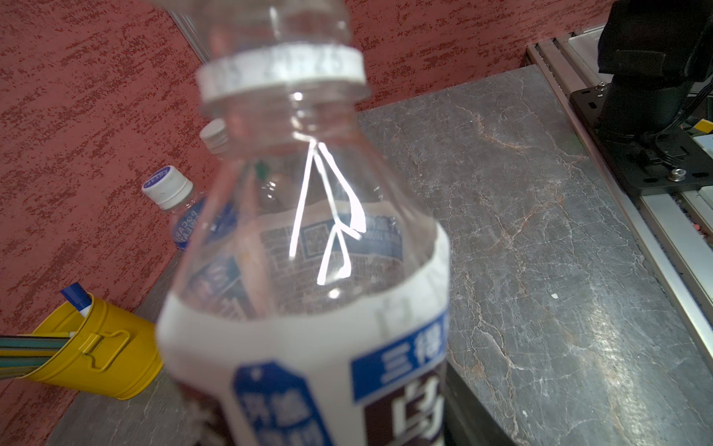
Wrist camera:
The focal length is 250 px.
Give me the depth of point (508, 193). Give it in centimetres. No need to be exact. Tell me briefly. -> Around 33 cm.
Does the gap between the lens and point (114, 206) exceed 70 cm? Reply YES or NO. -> NO
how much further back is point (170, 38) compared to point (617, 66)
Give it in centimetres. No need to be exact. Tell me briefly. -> Around 34 cm deeper.
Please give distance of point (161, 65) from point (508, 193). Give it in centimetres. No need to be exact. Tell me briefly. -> About 74 cm, straight-line.
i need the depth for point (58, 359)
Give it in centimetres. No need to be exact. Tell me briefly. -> Depth: 27 cm.
